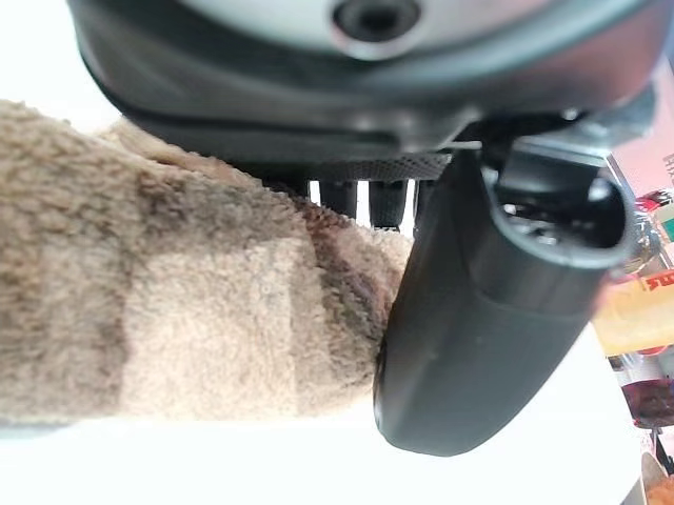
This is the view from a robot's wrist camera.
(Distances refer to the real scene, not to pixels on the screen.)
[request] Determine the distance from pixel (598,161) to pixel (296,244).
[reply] 0.068 meters
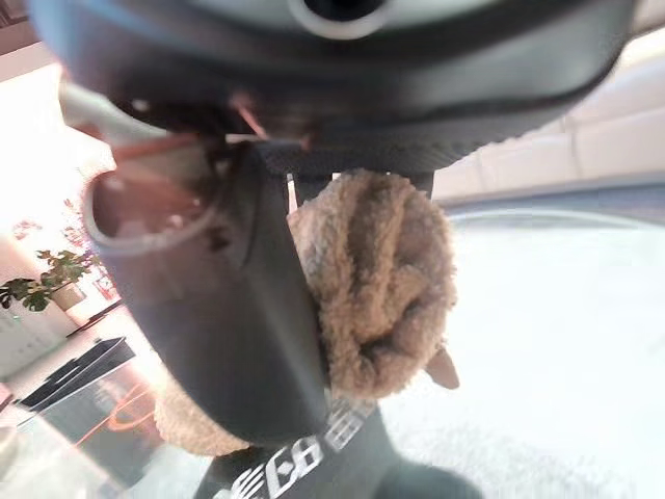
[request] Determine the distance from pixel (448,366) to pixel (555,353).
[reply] 0.085 meters
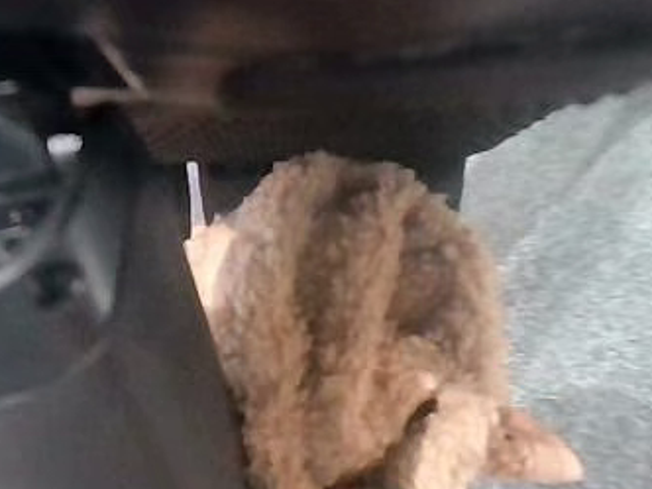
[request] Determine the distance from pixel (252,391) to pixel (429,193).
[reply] 0.037 meters
